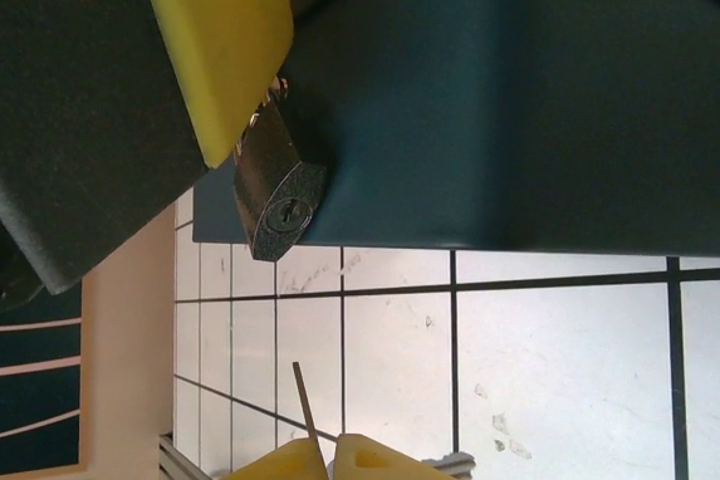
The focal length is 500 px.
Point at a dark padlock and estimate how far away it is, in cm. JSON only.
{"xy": [278, 192], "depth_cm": 11.8}
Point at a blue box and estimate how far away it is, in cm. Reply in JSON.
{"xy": [519, 104], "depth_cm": 8.5}
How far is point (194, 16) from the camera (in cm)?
7.3
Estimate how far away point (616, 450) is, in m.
0.182
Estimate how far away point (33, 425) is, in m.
0.652
